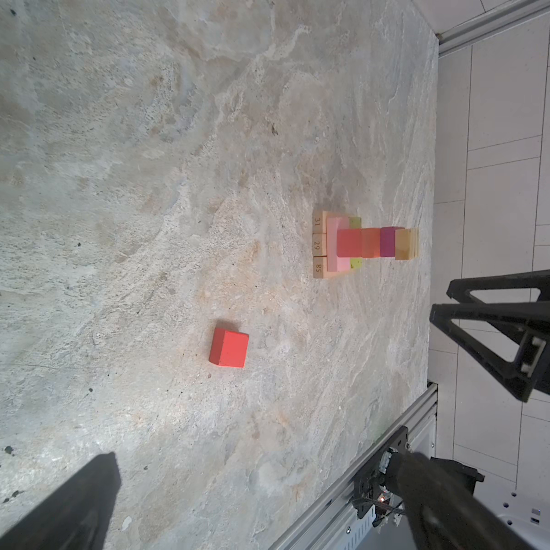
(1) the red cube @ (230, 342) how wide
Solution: That'd be about 1.3 inches.
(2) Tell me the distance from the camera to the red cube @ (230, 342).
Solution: It's roughly 10.8 inches from the lens.
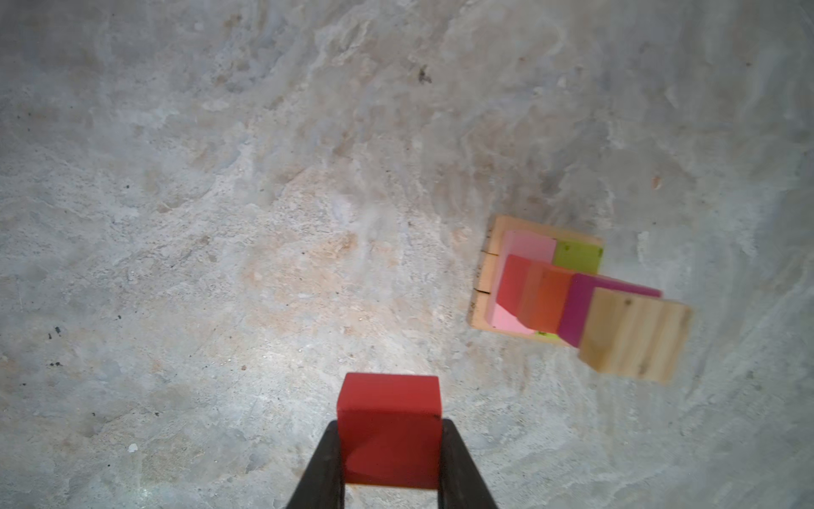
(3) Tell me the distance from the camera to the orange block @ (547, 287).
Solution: It's roughly 5.4 inches from the lens.
